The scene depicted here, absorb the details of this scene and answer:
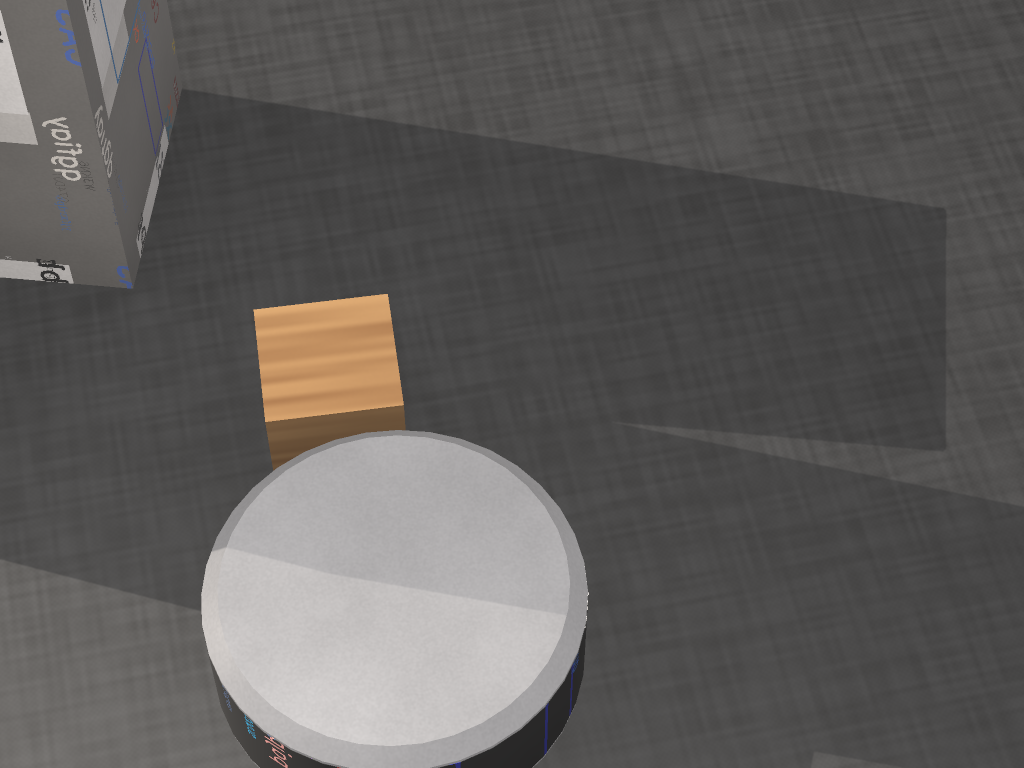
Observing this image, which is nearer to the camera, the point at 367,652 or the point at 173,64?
the point at 367,652

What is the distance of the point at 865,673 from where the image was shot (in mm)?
530

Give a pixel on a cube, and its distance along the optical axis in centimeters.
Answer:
(327, 373), 53.8 centimeters

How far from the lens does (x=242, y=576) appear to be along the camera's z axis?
0.505 meters

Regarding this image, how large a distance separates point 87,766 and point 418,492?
0.317 ft

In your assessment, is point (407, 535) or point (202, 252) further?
point (202, 252)

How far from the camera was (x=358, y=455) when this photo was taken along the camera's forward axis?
0.522 m

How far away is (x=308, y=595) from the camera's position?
0.502 metres

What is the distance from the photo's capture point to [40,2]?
50.3cm

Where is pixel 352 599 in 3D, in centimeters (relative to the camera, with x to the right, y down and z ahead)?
(-3.5, 4.7, 50.1)

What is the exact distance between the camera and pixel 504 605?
1.643 feet

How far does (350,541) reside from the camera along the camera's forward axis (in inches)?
20.06

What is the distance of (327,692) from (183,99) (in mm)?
204

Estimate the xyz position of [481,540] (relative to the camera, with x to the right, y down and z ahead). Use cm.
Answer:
(-0.7, 3.5, 51.0)

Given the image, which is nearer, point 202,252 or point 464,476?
point 464,476

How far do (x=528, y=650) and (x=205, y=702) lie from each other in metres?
0.082

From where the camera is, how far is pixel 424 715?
1.595 ft

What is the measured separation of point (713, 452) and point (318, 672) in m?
0.124
